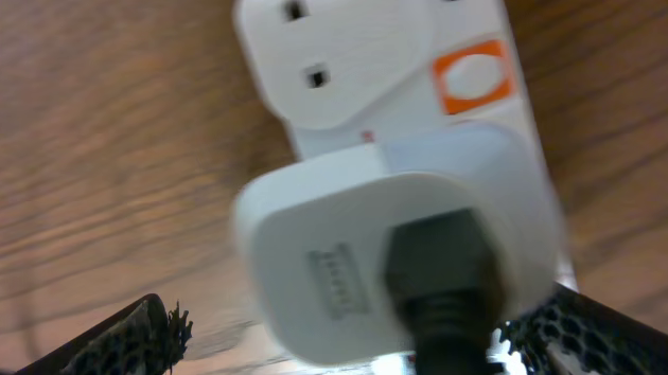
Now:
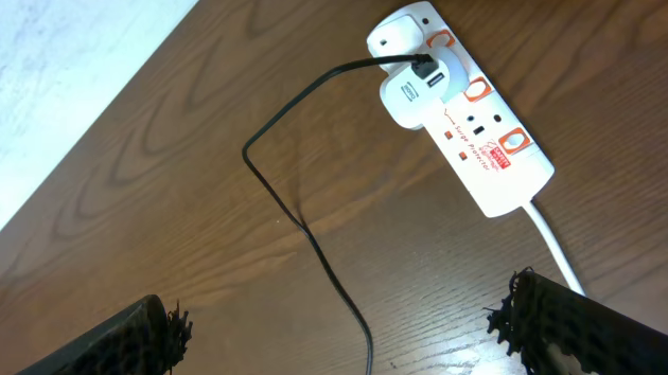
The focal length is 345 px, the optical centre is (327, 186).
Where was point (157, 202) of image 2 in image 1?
out of view
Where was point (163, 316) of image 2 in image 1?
on the gripper
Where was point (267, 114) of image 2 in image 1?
out of view
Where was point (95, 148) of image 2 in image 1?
out of view
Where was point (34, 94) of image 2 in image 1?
out of view
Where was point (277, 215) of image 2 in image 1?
out of view
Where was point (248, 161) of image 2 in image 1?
out of view
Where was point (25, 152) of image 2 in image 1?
out of view
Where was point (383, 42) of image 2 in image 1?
[294, 10]
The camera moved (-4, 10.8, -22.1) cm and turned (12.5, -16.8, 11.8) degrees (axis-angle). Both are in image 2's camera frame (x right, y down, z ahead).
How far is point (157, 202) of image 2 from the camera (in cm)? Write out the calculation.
In image 1: out of view, so can't triangulate
Estimated depth ≈ 49.5 cm
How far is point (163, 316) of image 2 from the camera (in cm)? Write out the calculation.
In image 1: it moves with the camera, so can't triangulate
Estimated depth ≈ 9.3 cm
